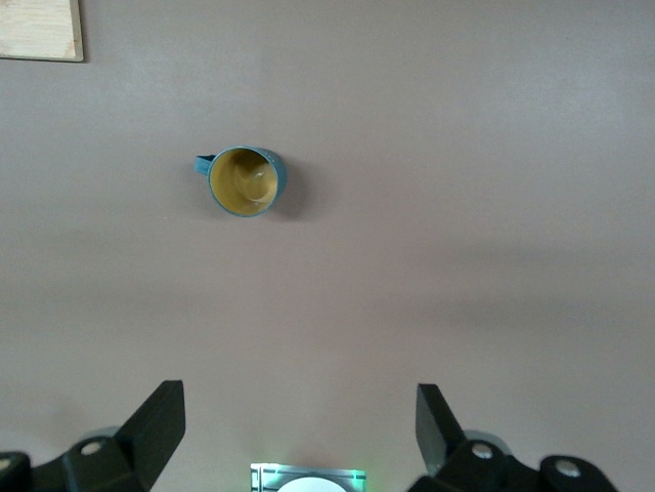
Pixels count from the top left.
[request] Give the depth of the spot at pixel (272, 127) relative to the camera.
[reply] About 53.2 cm.
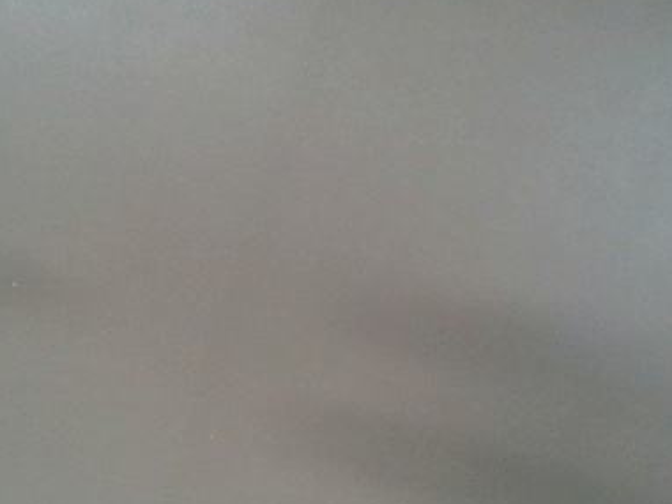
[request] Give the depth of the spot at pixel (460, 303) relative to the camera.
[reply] About 45.2 cm.
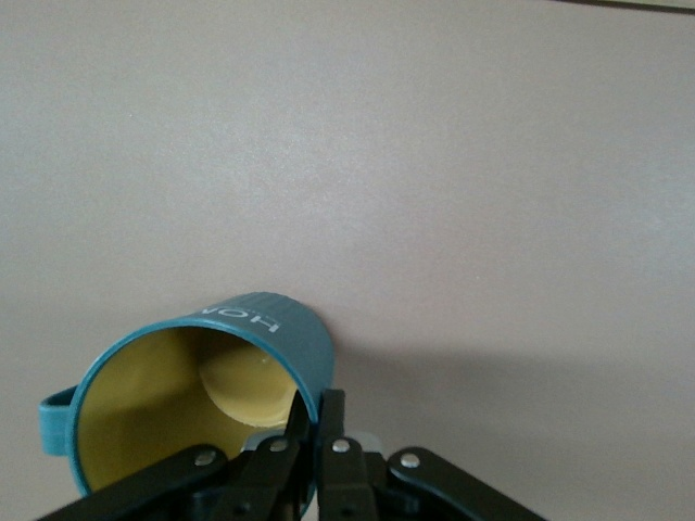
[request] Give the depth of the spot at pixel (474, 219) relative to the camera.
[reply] About 24.2 cm.
